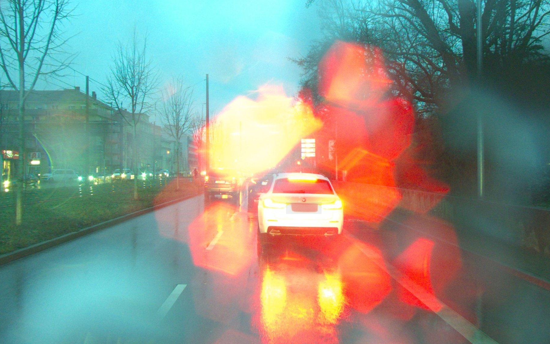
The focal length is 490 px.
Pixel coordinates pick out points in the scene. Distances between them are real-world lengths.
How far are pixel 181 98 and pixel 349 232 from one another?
77.8 feet

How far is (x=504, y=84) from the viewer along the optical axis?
15.5m

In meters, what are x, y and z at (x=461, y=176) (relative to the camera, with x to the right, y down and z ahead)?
(6.15, 0.14, 16.14)

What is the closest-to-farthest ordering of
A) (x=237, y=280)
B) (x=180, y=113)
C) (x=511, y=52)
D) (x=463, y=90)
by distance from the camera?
1. (x=237, y=280)
2. (x=511, y=52)
3. (x=463, y=90)
4. (x=180, y=113)

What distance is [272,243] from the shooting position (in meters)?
9.66

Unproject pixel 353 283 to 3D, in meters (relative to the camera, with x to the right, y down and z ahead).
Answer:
(1.54, 2.06, 9.56)

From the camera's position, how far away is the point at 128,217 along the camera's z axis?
14.4 meters

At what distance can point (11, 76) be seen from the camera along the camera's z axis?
11281 mm

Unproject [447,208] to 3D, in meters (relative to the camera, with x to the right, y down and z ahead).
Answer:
(4.70, 0.94, 13.32)

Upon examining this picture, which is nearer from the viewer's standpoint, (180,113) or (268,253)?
(268,253)

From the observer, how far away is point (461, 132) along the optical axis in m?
16.5

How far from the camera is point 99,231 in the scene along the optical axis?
11.9 meters

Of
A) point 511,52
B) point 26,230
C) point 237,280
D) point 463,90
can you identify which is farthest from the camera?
point 463,90

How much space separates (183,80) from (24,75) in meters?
20.6

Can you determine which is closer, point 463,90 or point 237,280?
point 237,280

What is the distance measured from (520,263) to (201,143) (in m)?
35.1

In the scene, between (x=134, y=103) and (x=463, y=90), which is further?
(x=134, y=103)

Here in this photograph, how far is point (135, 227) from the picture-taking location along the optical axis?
13.1m

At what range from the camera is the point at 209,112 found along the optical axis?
46.5m

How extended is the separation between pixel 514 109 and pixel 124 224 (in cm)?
1248

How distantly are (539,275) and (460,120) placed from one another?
1218 cm

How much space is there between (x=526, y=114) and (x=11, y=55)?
14.6m

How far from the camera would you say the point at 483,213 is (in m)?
11.1
